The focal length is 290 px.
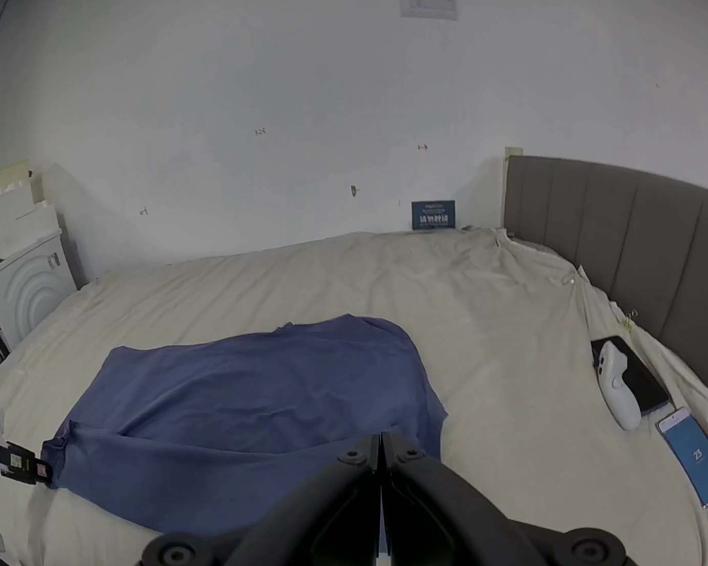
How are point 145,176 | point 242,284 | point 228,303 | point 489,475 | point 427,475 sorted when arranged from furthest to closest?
point 145,176
point 242,284
point 228,303
point 489,475
point 427,475

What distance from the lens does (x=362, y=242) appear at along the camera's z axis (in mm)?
987

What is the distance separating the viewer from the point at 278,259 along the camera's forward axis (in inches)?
37.03

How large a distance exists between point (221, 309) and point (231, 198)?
2.098 feet

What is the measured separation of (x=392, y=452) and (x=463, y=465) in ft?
0.80

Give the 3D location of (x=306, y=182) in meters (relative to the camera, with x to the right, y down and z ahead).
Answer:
(-0.186, -0.389, 1.078)

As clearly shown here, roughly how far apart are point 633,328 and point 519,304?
9.16 inches

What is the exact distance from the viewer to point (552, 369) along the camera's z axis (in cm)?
33.8

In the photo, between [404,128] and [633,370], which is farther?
[404,128]

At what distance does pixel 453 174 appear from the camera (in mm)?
1045

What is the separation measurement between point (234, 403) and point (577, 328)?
570 mm

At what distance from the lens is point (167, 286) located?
2.808 ft

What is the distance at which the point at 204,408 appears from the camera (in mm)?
370

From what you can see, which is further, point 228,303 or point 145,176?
point 145,176

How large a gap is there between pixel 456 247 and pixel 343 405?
25.12 inches

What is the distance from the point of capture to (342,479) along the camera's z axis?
0.07 metres

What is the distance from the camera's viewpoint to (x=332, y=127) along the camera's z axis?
99.2cm

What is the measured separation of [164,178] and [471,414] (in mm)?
1382

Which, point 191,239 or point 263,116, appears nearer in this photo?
point 263,116

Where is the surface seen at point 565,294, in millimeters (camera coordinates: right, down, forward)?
(437, 15, 495)

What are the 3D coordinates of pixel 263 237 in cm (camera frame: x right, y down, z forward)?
(-37.4, -19.2, 116.6)

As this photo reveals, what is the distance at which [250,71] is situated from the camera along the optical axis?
2.942 feet

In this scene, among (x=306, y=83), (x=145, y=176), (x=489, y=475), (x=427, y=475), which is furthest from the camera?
(x=145, y=176)
